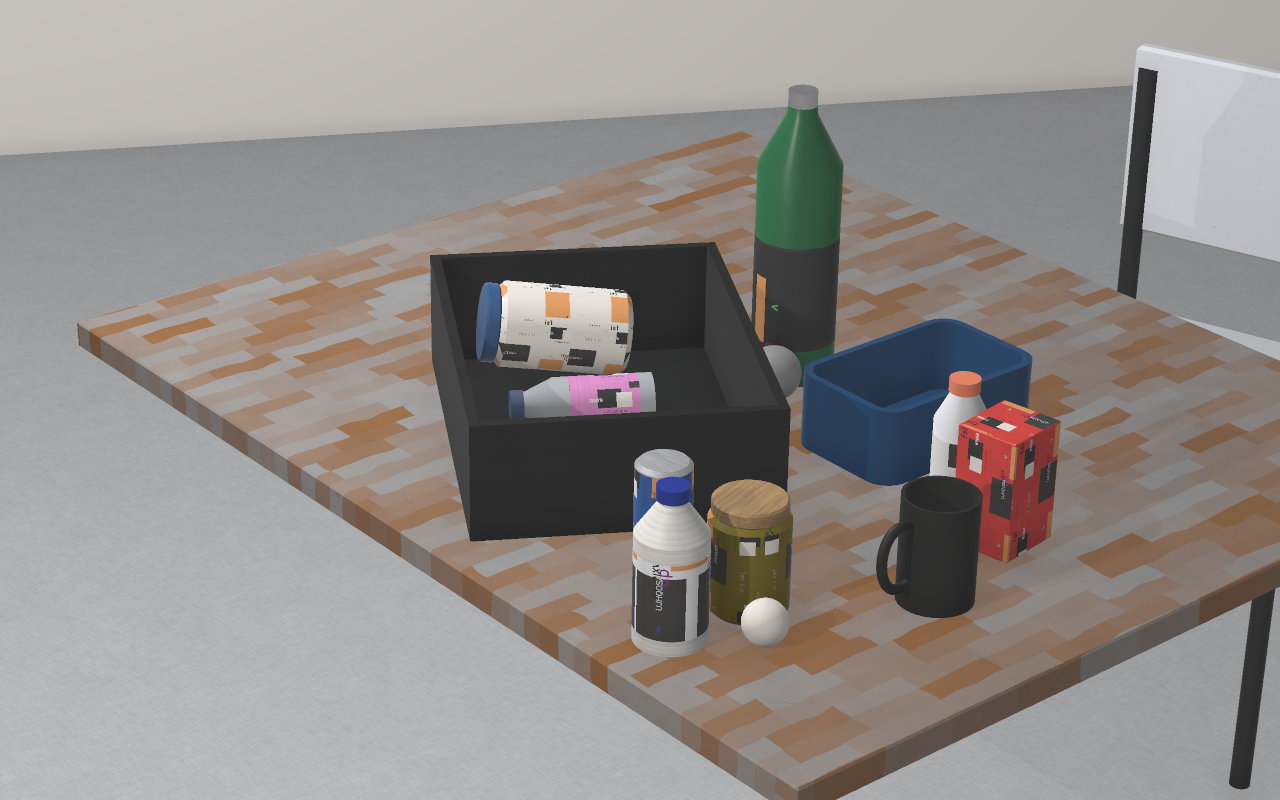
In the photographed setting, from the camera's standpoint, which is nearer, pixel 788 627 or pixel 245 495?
pixel 788 627

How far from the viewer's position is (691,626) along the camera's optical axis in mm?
2509

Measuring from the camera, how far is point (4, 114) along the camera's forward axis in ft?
19.11

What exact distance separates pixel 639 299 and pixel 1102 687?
1.33 metres

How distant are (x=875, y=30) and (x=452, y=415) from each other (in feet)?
11.46

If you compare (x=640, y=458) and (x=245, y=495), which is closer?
(x=640, y=458)

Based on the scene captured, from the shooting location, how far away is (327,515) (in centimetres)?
450.7

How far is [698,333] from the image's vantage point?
3075 millimetres

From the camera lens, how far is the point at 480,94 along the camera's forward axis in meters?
6.02

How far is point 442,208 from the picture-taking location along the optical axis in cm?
564.3

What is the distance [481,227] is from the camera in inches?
133.01

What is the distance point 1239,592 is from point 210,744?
1.72m

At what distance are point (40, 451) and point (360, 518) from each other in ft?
6.72

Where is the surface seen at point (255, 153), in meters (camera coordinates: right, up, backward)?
(-0.783, 0.502, -5.891)

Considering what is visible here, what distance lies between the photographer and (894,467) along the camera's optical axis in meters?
2.80

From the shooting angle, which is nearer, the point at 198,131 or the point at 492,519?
the point at 492,519

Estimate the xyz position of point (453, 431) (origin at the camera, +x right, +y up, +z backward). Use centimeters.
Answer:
(-18.2, -3.1, -282.1)

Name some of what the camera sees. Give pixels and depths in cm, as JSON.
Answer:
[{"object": "jar", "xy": [749, 546], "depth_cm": 252.5}, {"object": "mug", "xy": [934, 547], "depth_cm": 255.3}]
